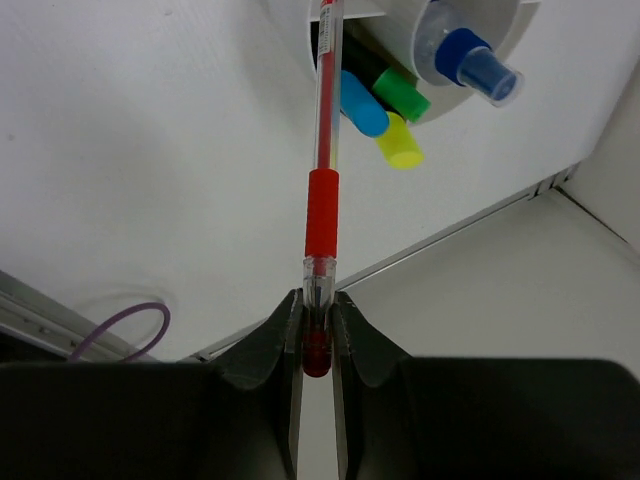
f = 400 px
1. Compute the depth of point (599, 35) in camera coordinates.
15.9in
2. Out of point (608, 87) and point (613, 281), which one is the farther away?
Point (613, 281)
3. Guess how far point (553, 154) is from the lens.
21.4in
4. If I'm looking through this camera, how far away is point (579, 293)?
23.5in
5. What's the z-distance of point (476, 45) from the camera?
7.2in
6. What's the depth to point (454, 379)?
1.3in
7. dist point (608, 87) to point (599, 35)?
4.0in
